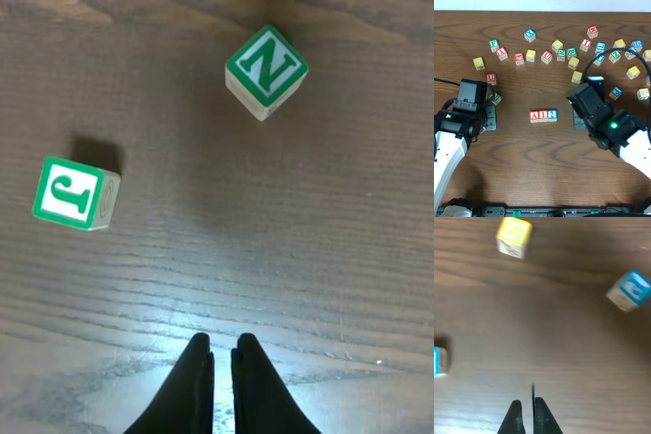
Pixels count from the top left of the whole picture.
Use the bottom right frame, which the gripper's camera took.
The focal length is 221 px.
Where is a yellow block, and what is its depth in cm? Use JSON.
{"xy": [513, 236], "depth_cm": 23.9}
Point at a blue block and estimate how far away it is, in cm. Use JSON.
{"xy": [630, 289], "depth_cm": 23.5}
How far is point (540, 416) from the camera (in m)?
0.075
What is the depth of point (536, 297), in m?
0.263
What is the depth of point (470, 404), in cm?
24.5
